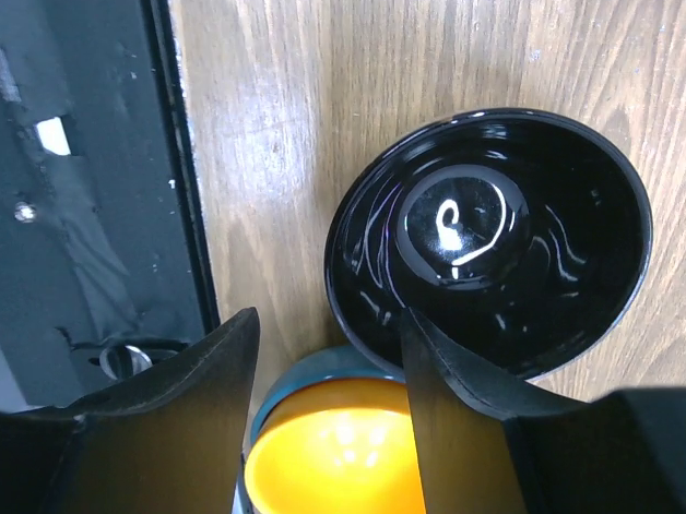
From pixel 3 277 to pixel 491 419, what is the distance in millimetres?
267

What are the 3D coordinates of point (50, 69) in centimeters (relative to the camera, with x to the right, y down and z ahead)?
(-12.3, -7.9, 18.0)

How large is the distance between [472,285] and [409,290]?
0.030 m

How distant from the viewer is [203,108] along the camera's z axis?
0.609ft

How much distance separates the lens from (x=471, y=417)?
6.6 centimetres

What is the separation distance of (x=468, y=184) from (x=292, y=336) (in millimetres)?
127

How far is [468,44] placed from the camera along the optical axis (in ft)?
0.554

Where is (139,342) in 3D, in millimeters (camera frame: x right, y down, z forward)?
(-119, 50, 249)

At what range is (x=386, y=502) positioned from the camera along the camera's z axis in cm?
24.0

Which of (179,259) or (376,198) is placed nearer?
(376,198)

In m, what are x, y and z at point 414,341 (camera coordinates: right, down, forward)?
(0.020, 0.024, 0.121)

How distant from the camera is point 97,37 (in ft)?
0.571

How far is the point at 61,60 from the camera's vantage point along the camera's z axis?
0.178 m

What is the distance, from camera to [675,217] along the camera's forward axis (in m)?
0.199

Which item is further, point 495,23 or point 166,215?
point 166,215

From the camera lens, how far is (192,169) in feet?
0.655

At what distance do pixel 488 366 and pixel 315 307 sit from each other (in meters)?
0.148

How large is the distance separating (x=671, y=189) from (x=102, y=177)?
264 millimetres

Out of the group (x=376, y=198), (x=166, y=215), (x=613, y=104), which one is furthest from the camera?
(x=166, y=215)

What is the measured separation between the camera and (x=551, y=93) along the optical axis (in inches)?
6.93

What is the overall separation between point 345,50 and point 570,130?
93mm

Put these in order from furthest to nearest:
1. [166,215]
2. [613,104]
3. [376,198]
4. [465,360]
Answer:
[166,215] > [613,104] > [376,198] > [465,360]

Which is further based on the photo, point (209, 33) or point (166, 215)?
point (166, 215)
